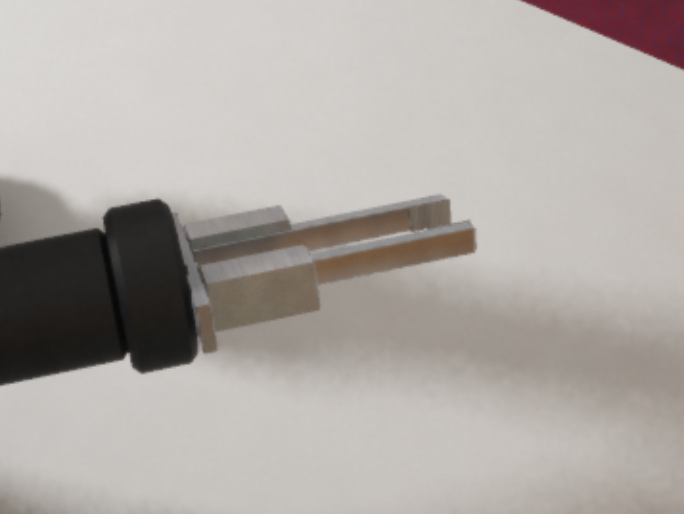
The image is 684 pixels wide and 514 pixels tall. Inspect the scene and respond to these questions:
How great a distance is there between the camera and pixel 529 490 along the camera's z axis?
57.9 cm

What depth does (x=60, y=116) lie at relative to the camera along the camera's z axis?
75.8cm

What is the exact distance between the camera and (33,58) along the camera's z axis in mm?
803

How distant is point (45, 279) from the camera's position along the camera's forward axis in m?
0.452
